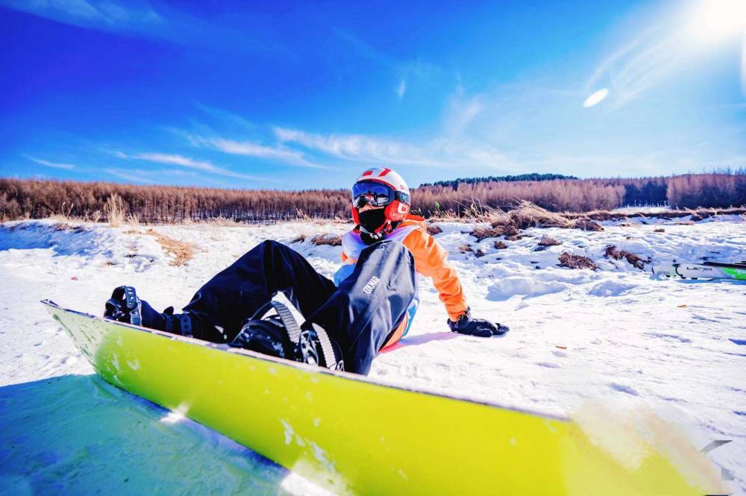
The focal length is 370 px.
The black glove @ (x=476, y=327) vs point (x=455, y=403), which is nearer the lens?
point (x=455, y=403)
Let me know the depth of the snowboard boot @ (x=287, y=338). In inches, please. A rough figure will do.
roughly 36 in
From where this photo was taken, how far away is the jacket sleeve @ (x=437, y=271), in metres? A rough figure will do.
roughly 1.63 m
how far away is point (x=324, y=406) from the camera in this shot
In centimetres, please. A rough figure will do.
roughly 73 cm
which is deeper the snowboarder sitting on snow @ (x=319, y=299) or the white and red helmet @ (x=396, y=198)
the white and red helmet
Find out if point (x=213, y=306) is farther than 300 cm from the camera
nope
